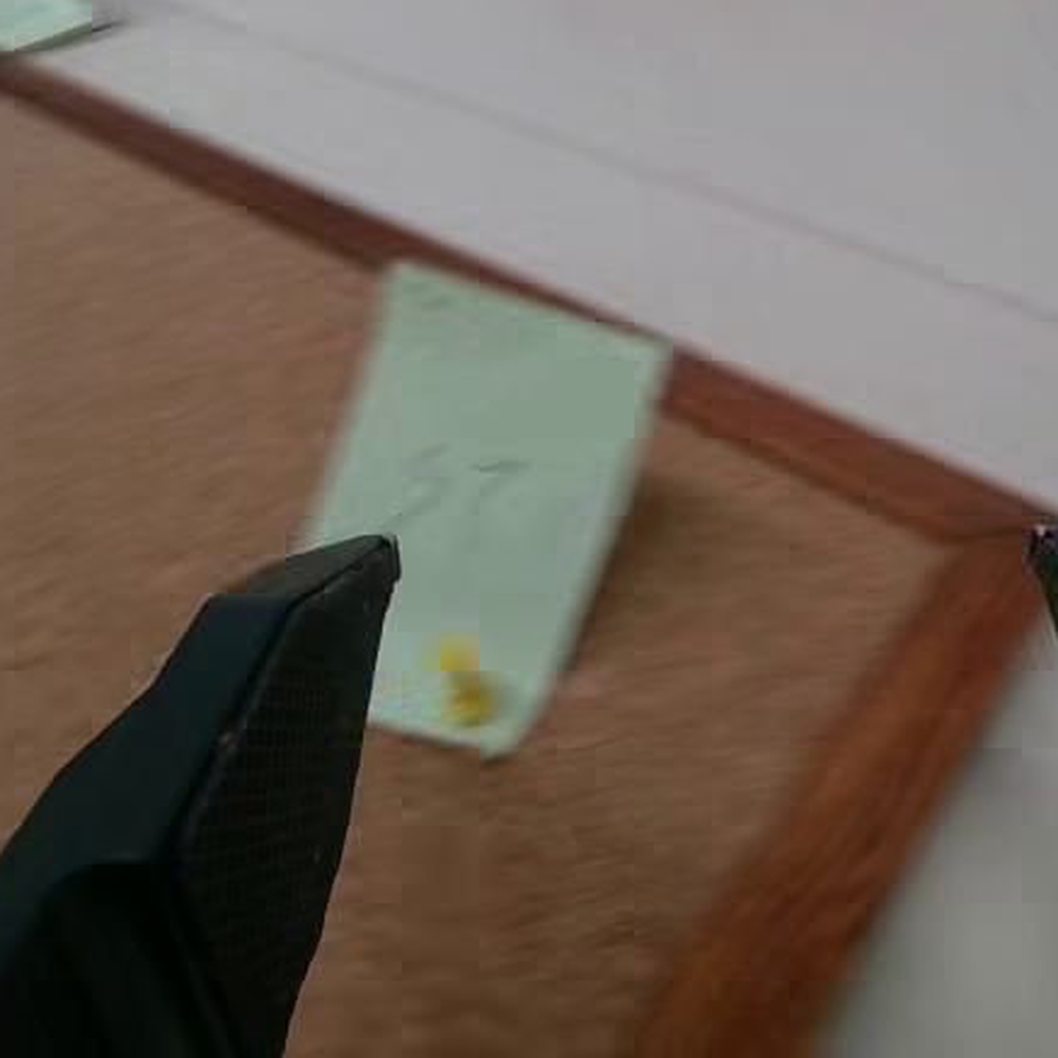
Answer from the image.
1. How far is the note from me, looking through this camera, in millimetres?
I'd estimate 158 mm.
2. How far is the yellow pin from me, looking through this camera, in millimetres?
I'd estimate 151 mm.
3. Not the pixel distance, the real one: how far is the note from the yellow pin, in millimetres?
The distance is about 33 mm.
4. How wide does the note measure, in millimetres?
Something like 49 mm.
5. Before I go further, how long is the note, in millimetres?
I'd guess 72 mm.
